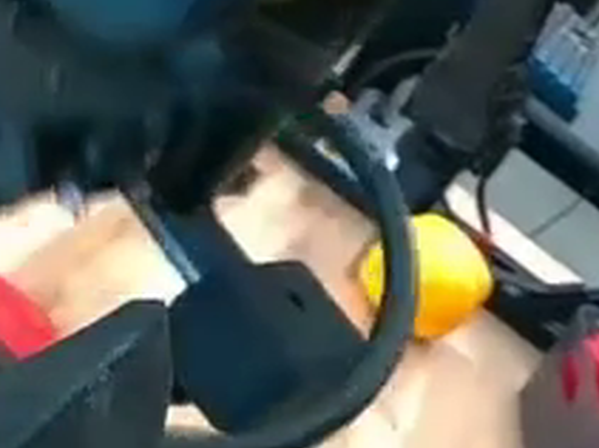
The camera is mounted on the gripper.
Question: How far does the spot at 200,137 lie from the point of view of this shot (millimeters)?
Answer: The distance from the camera to the spot at 200,137 is 249 millimeters.

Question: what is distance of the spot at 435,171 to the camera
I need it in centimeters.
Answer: The camera is separated from the spot at 435,171 by 72.9 centimeters.

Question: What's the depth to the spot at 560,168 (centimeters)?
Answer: Relative to the camera, the spot at 560,168 sits at a depth of 107.2 centimeters.

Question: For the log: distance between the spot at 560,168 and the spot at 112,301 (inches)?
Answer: The distance separating the spot at 560,168 and the spot at 112,301 is roughly 27.4 inches.

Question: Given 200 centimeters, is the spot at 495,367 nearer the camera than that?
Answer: yes

